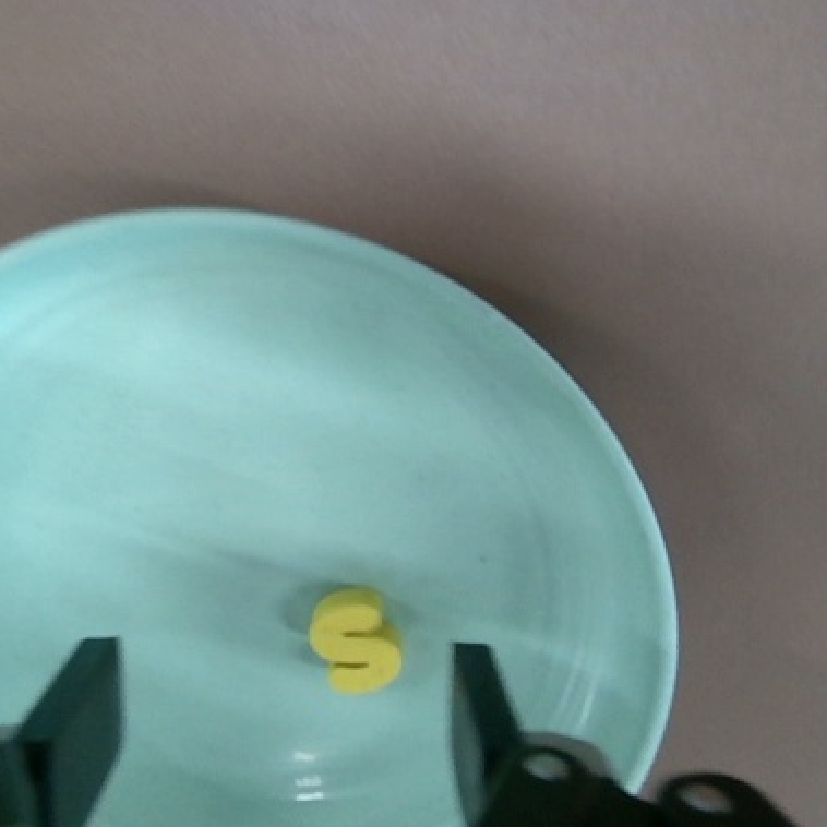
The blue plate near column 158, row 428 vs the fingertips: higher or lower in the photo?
higher
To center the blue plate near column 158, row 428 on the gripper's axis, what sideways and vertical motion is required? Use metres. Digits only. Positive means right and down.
[-0.033, -0.043]
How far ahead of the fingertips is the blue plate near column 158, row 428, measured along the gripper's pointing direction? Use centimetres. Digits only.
4.2
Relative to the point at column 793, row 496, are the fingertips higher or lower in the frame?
lower
